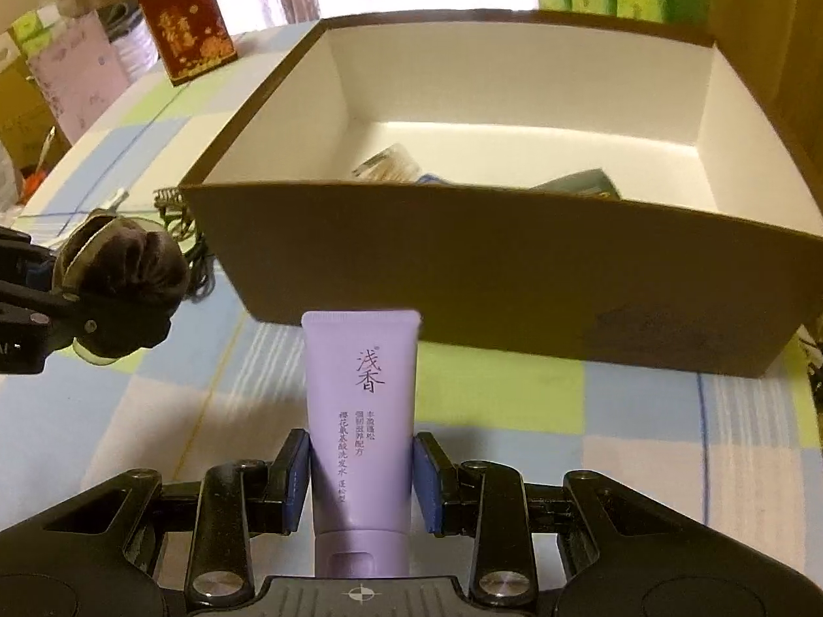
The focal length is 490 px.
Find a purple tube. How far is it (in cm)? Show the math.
Location: (360, 358)
Edges: (311, 445), (410, 443)
Apparent span = sqrt((410 - 311)**2 + (445 - 443)**2) = 99 px
Physical span ~ 2.6 cm
Depth = focal length * physical span / apparent span = 490 * 2.6 / 99 = 12.9 cm
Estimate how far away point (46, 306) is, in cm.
14.7
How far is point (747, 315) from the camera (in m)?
0.19
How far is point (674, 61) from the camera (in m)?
0.29
